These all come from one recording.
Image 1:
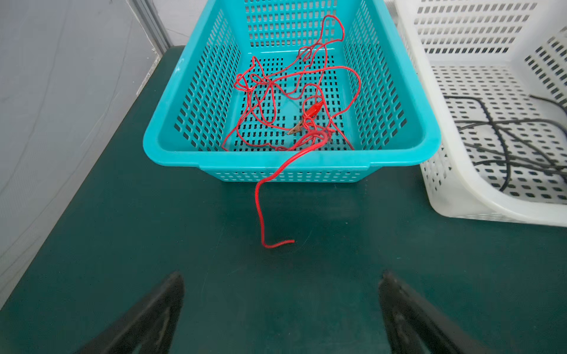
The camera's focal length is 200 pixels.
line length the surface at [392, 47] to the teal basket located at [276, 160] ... 18.5 cm
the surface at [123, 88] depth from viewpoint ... 39.7 cm
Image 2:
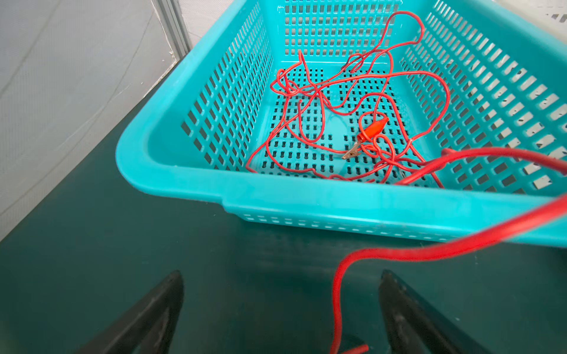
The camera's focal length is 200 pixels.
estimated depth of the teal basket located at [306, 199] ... 7.3 cm
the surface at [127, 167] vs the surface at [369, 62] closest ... the surface at [127, 167]
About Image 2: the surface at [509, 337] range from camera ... 12.7 cm
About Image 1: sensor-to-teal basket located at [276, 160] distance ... 16.2 cm
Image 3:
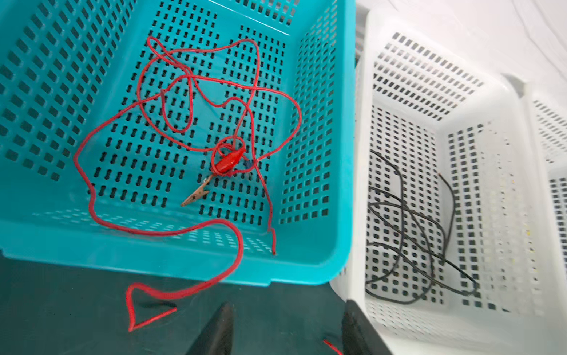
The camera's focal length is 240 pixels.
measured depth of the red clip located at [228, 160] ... 26.6 cm
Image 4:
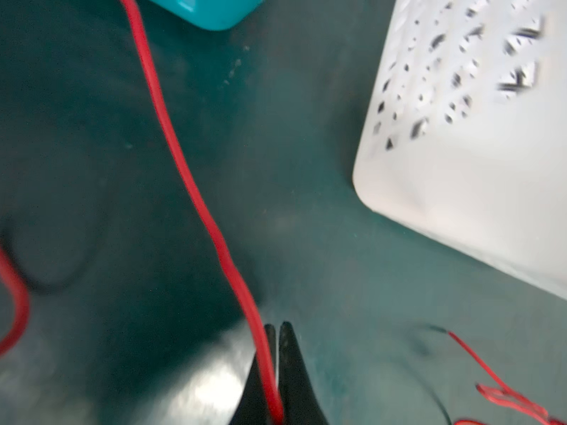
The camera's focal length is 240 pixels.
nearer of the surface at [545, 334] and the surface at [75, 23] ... the surface at [75, 23]
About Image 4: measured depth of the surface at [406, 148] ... 8.4 cm
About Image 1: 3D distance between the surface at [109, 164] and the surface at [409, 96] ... 41.3 cm
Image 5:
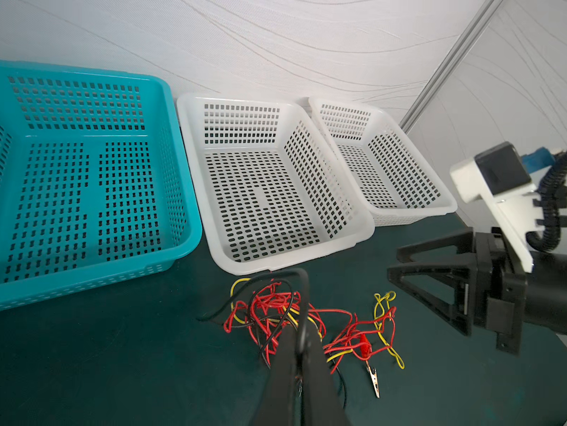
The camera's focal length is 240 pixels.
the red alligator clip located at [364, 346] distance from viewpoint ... 36.8 cm
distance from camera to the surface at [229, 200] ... 45.9 cm
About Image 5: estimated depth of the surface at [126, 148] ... 46.4 cm
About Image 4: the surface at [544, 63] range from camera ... 5.1 cm
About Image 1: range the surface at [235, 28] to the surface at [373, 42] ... 25.1 cm
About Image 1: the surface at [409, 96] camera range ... 18.4 cm
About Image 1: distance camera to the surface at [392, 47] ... 22.0 cm
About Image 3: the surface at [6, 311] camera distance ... 19.0 cm
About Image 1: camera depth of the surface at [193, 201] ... 26.8 cm
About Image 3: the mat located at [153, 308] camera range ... 22.1 cm
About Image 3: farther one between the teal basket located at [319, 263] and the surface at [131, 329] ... the surface at [131, 329]
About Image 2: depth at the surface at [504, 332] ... 12.8 cm
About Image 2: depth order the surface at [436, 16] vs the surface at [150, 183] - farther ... the surface at [436, 16]
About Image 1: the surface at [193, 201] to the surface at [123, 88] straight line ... 30.4 cm
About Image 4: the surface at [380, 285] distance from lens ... 14.2 cm
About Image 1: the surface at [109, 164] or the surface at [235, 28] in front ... the surface at [109, 164]
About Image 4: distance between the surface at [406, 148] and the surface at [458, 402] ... 19.4 cm
